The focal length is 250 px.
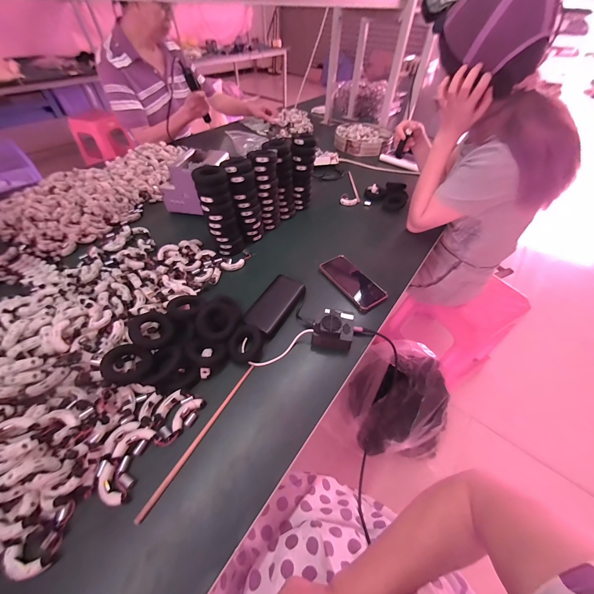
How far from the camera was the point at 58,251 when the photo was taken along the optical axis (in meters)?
0.653

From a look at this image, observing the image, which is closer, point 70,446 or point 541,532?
point 70,446

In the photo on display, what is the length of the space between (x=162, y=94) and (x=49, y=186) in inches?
28.52

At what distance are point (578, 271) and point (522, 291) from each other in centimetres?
31.6

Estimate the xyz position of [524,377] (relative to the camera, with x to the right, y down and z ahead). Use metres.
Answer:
(1.716, 0.605, 1.898)

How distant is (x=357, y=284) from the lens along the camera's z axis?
59.5cm

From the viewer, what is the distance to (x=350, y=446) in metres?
0.938

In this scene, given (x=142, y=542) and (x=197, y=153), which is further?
(x=197, y=153)

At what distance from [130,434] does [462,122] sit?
85.1 centimetres

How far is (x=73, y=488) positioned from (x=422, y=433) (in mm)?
971

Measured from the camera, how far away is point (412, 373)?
0.995m

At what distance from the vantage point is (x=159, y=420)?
395 mm

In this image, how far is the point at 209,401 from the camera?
1.413 ft

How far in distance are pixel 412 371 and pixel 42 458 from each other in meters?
1.027

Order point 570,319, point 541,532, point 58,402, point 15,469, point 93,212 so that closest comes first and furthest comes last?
point 15,469
point 58,402
point 93,212
point 541,532
point 570,319

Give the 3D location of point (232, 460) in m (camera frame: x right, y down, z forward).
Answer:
(-0.098, 0.248, 0.383)

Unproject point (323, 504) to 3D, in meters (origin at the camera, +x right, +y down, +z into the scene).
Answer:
(0.047, 0.369, 0.449)

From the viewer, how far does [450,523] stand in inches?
10.70

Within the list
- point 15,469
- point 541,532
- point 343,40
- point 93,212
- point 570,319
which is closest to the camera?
point 15,469

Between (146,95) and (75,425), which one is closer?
(75,425)

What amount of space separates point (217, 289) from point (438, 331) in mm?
1277

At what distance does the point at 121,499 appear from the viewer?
331 mm

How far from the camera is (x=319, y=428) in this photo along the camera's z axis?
94.3cm
